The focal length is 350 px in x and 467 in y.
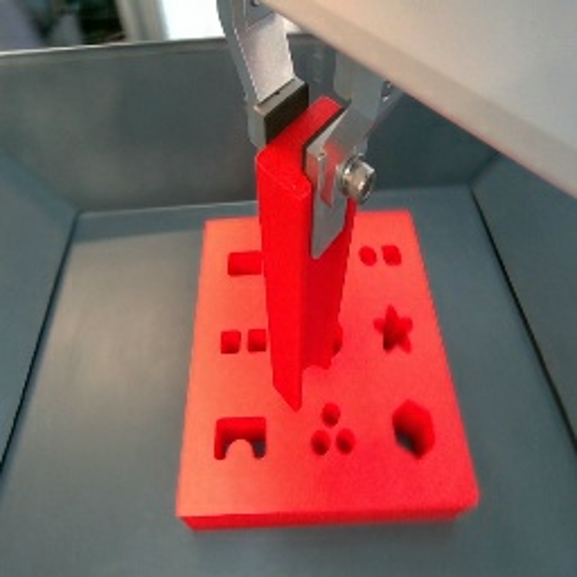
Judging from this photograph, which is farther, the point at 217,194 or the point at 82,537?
the point at 217,194

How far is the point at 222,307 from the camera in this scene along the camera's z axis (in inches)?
13.44

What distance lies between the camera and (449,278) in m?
0.415

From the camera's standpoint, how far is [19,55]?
0.373 meters

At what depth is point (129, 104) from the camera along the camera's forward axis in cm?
40.2

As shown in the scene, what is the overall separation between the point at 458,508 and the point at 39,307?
1.446ft

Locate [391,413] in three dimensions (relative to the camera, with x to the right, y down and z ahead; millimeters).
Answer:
(91, 79, 293)

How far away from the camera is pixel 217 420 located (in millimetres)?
293

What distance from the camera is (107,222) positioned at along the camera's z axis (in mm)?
463

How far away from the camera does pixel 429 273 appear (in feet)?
1.373

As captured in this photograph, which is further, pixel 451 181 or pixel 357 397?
pixel 451 181

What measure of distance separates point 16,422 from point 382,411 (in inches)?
13.81

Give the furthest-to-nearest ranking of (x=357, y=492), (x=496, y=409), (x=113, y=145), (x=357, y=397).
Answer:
1. (x=113, y=145)
2. (x=496, y=409)
3. (x=357, y=397)
4. (x=357, y=492)

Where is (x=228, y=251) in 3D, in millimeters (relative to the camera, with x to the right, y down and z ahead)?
(-56, -29, 372)

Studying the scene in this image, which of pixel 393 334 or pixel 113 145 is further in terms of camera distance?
pixel 113 145

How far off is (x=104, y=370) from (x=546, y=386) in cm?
45.6

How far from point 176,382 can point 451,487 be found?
0.260 meters

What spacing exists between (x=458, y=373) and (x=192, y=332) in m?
0.284

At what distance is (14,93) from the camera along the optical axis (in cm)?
38.9

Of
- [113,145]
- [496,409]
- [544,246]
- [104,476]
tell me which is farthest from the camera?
[113,145]

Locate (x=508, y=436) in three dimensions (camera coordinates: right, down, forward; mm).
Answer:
(216, 106, 333)

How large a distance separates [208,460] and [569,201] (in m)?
0.395

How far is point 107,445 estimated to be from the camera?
0.334 meters
